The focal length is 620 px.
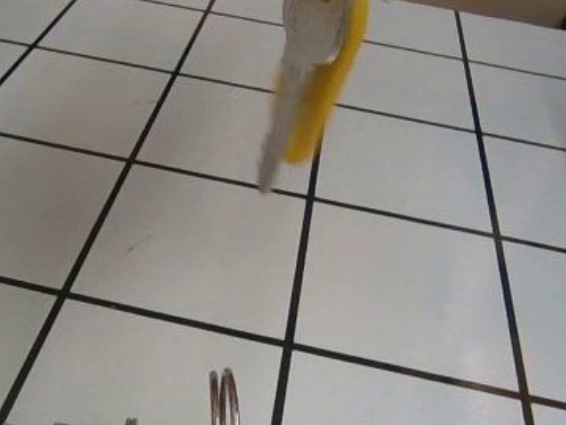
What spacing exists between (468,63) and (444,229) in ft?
0.666

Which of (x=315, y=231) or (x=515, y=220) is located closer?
(x=315, y=231)

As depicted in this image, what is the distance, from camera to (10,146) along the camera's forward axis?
33.0cm

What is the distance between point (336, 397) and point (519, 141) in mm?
245

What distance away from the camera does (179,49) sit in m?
0.439

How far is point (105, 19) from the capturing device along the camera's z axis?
0.456 meters

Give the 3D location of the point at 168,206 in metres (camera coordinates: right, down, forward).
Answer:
(-0.059, -0.003, 0.316)

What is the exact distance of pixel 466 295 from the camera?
30.5 cm

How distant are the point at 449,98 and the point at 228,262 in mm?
231

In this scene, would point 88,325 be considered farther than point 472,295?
No

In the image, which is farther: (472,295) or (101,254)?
(472,295)

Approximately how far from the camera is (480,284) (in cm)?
31.3

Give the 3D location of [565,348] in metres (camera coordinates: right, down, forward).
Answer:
(0.126, 0.062, 0.290)

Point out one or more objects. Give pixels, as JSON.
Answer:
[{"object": "keys", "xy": [314, 61]}]

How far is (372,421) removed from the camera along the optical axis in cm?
24.4

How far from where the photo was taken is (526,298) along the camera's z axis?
31.1 cm

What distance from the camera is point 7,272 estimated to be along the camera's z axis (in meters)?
0.265

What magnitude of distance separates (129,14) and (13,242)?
25.0cm
